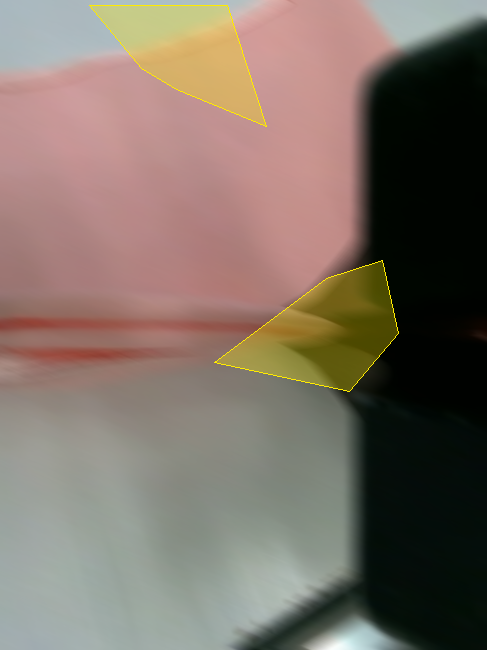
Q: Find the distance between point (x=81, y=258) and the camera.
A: 6.4 in
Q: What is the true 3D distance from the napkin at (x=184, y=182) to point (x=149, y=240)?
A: 1.3 in
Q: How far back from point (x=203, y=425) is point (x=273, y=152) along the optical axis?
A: 2.0 in
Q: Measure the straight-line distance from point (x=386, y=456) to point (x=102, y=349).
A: 5.2 in
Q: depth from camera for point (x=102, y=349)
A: 5.8 in
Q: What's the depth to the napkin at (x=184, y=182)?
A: 7.1 in
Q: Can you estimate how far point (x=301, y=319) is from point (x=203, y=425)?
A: 2.0 in
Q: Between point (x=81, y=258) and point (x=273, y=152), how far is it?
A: 4.0 in
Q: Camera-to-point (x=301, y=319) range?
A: 4.7 in
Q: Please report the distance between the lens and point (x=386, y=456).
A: 1.3 in
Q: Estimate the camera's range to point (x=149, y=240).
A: 6.6 in
